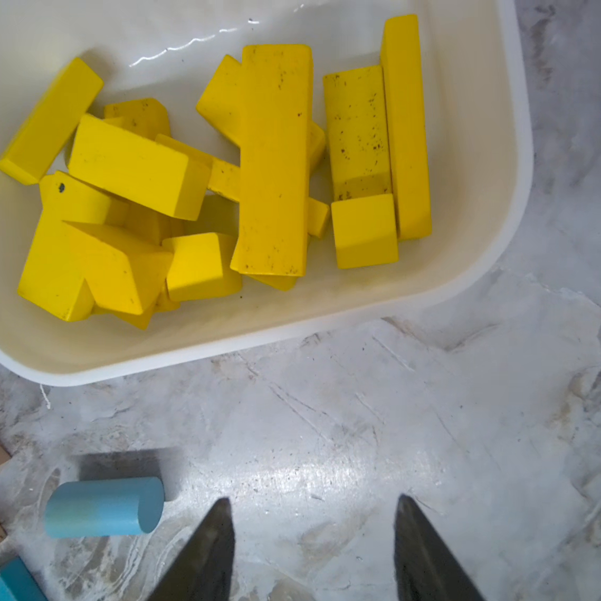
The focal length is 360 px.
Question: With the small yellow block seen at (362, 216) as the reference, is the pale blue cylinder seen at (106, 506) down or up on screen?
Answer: down

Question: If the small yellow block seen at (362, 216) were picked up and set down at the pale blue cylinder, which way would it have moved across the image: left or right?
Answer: left

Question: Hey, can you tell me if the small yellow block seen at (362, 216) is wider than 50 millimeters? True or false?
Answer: false

